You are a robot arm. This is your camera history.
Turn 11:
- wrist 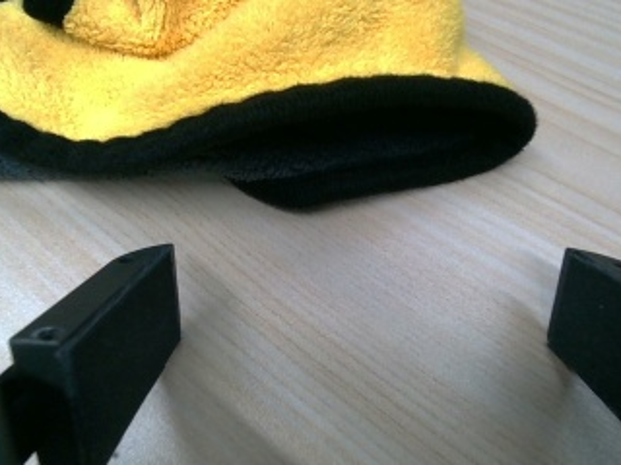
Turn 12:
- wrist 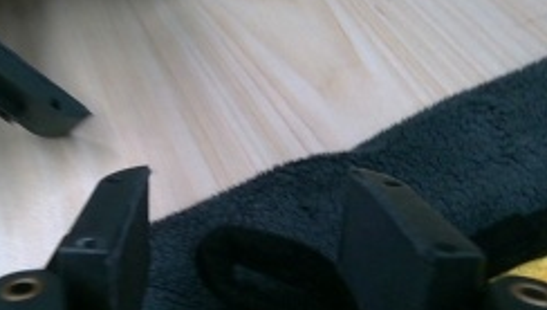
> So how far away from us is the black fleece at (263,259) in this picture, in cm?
11.0
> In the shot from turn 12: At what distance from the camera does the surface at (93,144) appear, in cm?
16.5
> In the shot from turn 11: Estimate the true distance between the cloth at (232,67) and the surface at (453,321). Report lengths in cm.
8.3
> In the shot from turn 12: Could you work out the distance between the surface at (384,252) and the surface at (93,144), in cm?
11.7
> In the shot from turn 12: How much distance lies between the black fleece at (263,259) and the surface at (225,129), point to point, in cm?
7.0
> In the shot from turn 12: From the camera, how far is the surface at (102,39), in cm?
19.8
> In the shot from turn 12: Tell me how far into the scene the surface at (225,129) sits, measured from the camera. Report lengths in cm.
17.0
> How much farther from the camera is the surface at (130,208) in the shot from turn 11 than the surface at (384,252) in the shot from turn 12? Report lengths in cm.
3.4
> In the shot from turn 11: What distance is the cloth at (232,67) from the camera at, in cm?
10.6
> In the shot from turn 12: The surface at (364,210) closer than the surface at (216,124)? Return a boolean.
True
